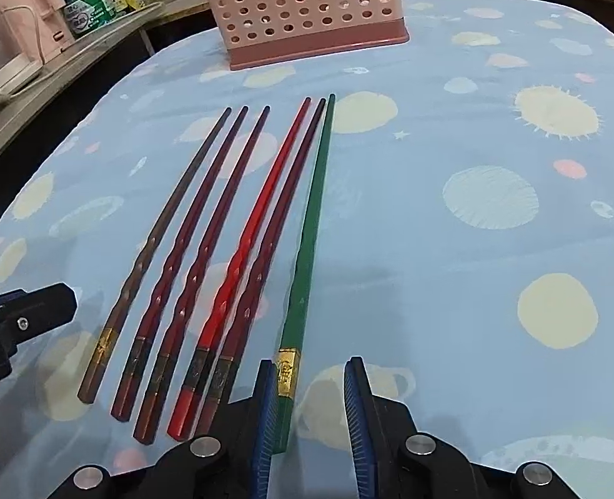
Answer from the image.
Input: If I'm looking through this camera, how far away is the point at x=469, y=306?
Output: 5.6 inches, roughly.
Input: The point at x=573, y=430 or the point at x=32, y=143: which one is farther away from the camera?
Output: The point at x=32, y=143 is the more distant one.
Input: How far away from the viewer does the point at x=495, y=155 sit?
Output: I'd say 7.7 inches.
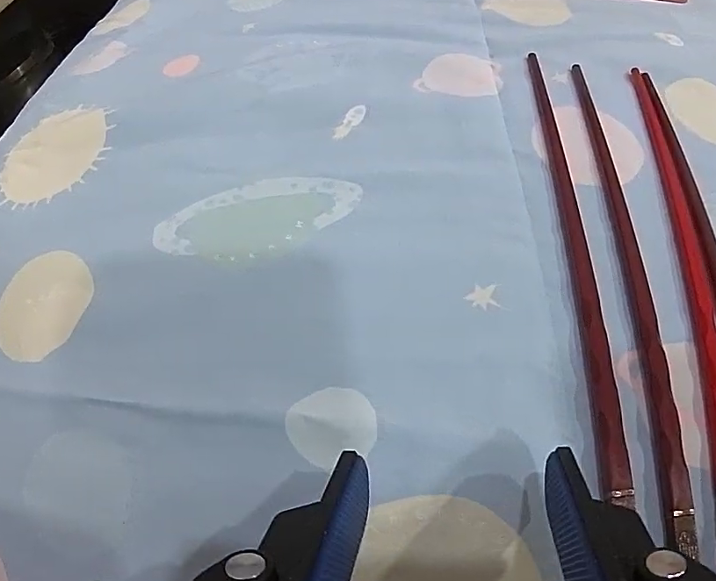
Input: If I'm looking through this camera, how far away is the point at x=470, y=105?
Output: 8.4 inches, roughly.
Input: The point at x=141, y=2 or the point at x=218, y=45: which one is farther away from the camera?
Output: The point at x=141, y=2 is the more distant one.
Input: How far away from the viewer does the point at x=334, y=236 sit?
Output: I'd say 7.0 inches.
